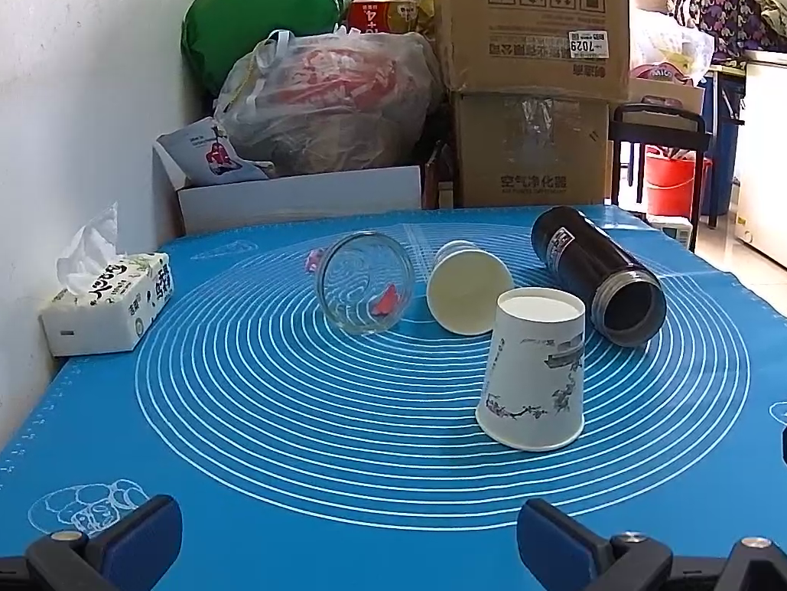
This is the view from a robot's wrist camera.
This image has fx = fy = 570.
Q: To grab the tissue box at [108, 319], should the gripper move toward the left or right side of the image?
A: left
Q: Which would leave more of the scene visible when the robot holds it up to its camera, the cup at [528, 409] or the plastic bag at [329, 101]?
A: the cup
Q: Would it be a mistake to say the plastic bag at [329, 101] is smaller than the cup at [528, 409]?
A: yes
